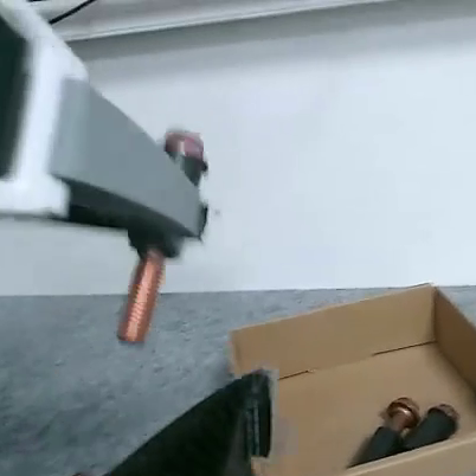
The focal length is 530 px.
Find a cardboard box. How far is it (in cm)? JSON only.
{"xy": [343, 360], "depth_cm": 39.5}
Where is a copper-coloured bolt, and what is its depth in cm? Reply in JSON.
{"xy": [401, 413], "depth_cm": 32.5}
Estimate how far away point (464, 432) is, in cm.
32.3
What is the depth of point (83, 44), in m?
0.437
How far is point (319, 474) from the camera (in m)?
0.309
